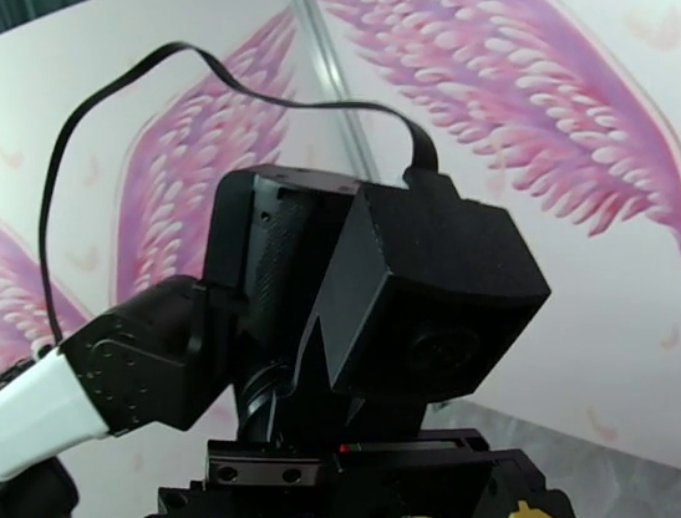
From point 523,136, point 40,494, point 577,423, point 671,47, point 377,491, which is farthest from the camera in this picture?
point 577,423

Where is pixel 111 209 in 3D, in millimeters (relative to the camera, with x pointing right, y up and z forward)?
(-378, 83, 804)

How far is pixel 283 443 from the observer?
16.1 cm

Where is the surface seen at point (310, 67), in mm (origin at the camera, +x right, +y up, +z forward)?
(-57, 357, 939)

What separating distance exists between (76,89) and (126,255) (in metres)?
0.31

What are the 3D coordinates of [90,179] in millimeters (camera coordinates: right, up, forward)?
(-415, 133, 791)

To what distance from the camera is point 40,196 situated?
77.0 cm

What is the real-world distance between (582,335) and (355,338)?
0.62 metres

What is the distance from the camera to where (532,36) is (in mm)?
542

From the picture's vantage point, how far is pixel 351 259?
114 mm

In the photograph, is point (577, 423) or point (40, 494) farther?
point (577, 423)

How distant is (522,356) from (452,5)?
20.51 inches

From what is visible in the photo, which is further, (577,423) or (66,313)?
(66,313)

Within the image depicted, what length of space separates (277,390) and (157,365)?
0.06 metres

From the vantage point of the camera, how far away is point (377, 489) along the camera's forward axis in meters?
0.14

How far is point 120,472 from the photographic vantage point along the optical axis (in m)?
0.79

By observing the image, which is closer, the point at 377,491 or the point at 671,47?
the point at 377,491

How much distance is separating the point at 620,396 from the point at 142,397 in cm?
60.3

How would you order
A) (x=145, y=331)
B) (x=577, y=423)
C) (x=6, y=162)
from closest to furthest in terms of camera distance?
(x=145, y=331) → (x=577, y=423) → (x=6, y=162)

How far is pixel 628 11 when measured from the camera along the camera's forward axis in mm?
416

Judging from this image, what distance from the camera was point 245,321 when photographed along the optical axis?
20.6 centimetres

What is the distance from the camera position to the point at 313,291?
19.6cm

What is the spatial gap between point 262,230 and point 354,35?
2.515ft
